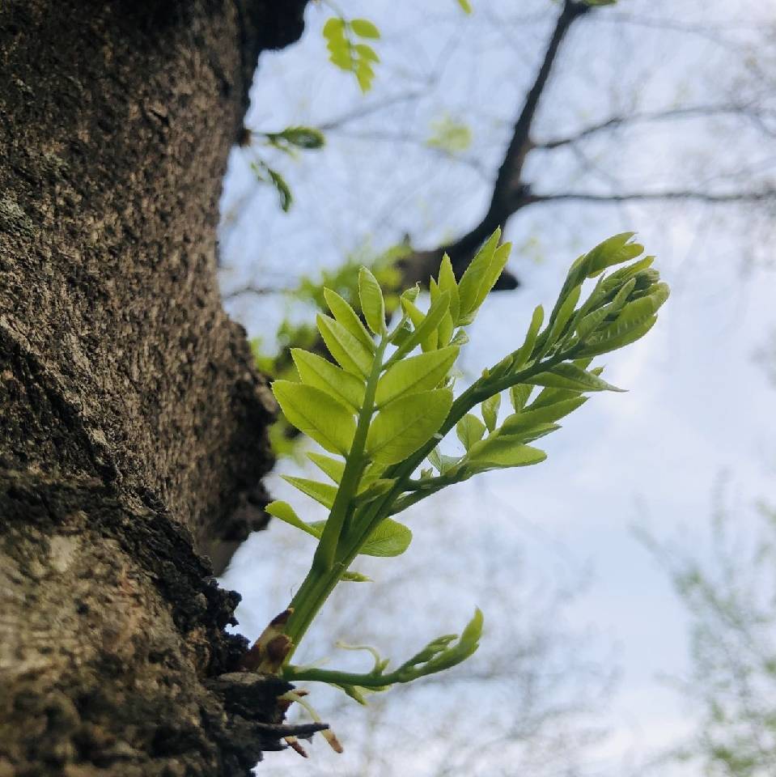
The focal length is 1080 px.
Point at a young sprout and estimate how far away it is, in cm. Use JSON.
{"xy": [421, 408], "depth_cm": 21.2}
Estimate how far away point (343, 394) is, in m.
0.226
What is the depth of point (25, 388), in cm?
22.1
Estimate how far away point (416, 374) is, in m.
0.219
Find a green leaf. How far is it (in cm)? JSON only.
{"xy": [570, 380], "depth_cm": 22.4}
